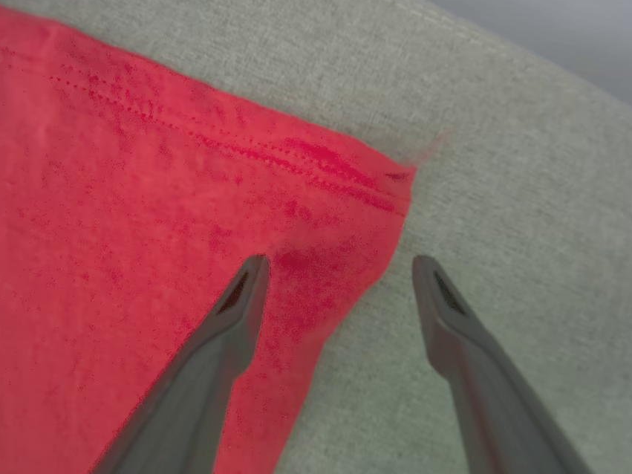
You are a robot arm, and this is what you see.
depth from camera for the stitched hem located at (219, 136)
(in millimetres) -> 136
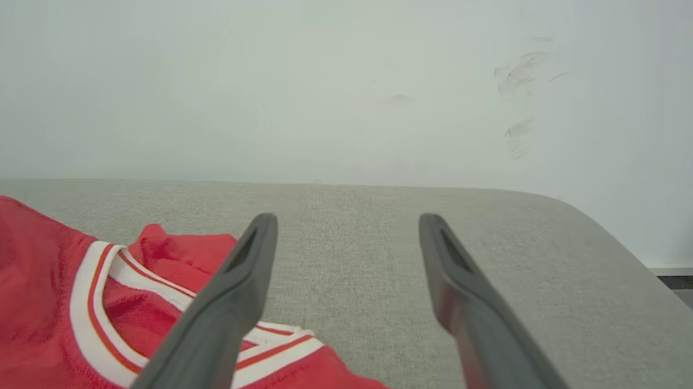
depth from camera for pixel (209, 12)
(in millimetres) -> 526
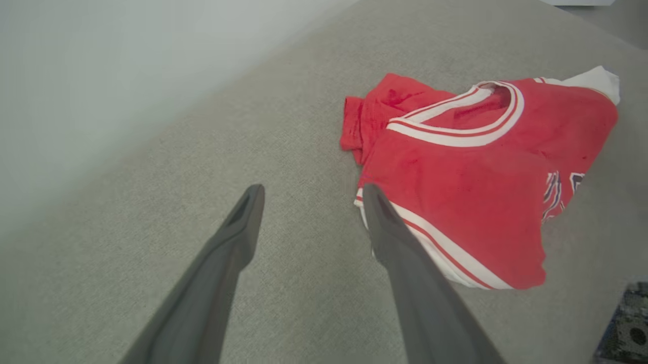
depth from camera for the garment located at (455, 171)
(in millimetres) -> 214
